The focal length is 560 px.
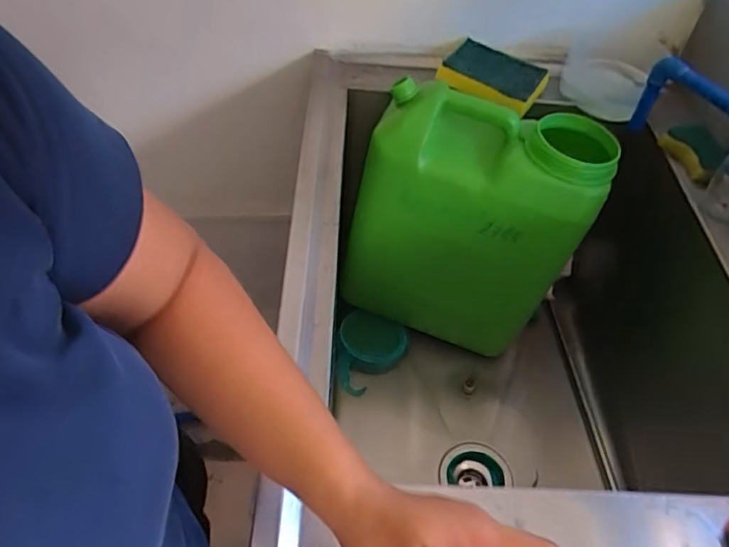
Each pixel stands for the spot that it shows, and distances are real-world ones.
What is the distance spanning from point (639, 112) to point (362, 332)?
1.804 feet

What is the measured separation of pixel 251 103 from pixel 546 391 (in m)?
0.755

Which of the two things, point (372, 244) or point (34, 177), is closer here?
point (34, 177)

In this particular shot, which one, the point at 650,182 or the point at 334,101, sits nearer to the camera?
the point at 334,101

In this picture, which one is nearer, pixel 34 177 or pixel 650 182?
pixel 34 177

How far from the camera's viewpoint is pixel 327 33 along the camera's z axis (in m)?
0.804

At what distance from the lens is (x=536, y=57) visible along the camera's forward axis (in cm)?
87.5

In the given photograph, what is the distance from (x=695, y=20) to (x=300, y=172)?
0.653 meters

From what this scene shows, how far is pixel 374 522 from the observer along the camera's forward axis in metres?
0.307

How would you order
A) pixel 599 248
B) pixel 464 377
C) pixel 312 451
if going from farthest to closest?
pixel 599 248 > pixel 464 377 > pixel 312 451

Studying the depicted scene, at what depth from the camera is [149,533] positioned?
231 millimetres

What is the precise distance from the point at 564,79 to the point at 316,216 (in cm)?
49.6

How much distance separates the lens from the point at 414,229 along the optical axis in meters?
0.825

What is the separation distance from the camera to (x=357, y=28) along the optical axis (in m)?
0.755

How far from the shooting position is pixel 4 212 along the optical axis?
20.5 centimetres

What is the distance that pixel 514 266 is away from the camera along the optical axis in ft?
2.648

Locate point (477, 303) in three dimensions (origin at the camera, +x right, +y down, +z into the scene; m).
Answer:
(0.177, 0.047, 0.877)

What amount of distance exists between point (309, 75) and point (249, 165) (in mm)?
293

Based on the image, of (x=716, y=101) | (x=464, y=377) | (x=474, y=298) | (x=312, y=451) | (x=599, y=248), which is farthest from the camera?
(x=599, y=248)

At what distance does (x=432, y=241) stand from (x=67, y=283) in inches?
24.32

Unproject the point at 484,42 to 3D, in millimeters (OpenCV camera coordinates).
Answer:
(187, -361, 879)

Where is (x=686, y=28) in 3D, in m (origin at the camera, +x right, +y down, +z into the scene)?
(0.503, -0.382, 0.877)

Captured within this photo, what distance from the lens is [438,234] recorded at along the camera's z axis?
31.96 inches
